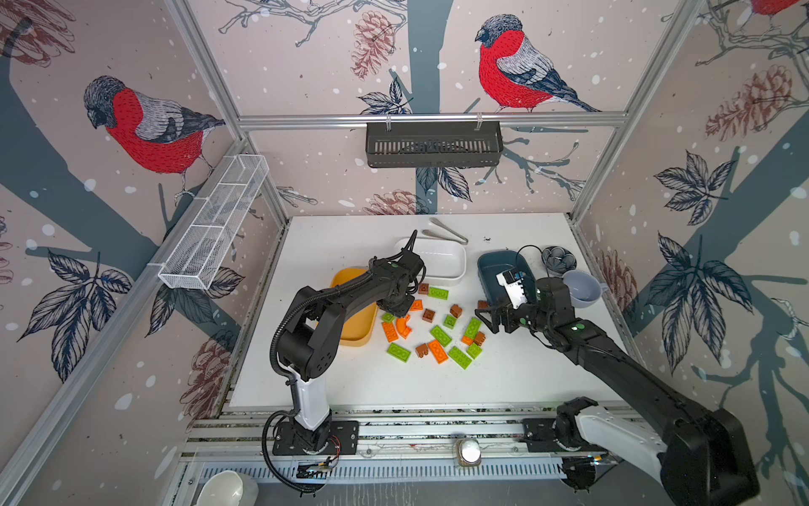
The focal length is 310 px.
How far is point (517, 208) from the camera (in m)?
1.283
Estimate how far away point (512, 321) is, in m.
0.737
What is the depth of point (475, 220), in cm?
122.6
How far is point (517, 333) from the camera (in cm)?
74.1
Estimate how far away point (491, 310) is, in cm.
72.8
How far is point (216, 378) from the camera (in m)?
0.867
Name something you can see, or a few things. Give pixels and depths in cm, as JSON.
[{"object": "metal tongs", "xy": [442, 230], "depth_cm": 121.4}, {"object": "white wire mesh shelf", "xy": [212, 221], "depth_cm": 80.6}, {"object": "round silver button", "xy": [469, 450], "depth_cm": 63.5}]
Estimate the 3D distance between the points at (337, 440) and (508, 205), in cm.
101.7
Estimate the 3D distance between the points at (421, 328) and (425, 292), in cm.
12.6
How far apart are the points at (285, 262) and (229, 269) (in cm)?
19.5
